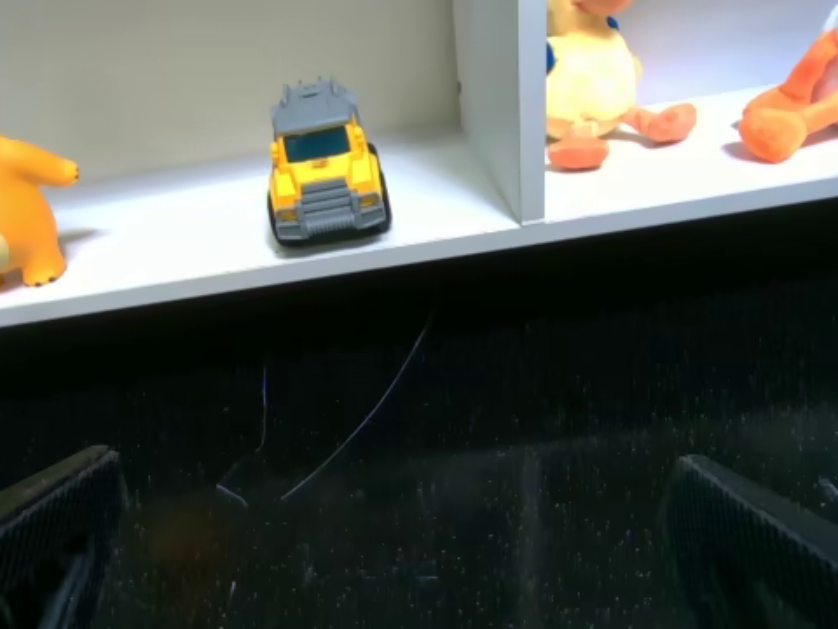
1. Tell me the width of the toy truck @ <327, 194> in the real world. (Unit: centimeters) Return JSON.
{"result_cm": 5.4}
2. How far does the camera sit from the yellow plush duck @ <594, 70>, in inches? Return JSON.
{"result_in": 12.7}
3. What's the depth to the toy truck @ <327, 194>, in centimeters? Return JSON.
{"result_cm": 28.3}
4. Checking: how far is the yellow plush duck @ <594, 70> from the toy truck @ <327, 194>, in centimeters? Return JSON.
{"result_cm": 17.6}
